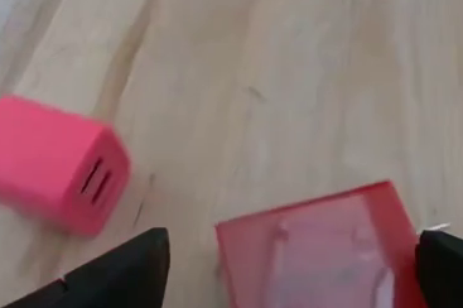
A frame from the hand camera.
Would you agree or disagree with calling it a mistake to say the pink cube-shaped block at [41, 165] is left of the gripper from the camera's view?
disagree
Taking x to grow rightward, would the offset dx = x_object - x_centre for the flat red block at [324, 279] be negative or positive?
positive
An arm moving in from the image's left side grabs the first object it reaches horizontally. Which is it, the flat red block at [324, 279] or the pink cube-shaped block at [41, 165]?
the pink cube-shaped block
If this picture were rotated 90 degrees counterclockwise, which of the pink cube-shaped block at [41, 165] or the flat red block at [324, 279] would be further left?
the pink cube-shaped block
After mirroring the image top-to-bottom, which would appear higher, the flat red block at [324, 279] or the pink cube-shaped block at [41, 165]?
the flat red block
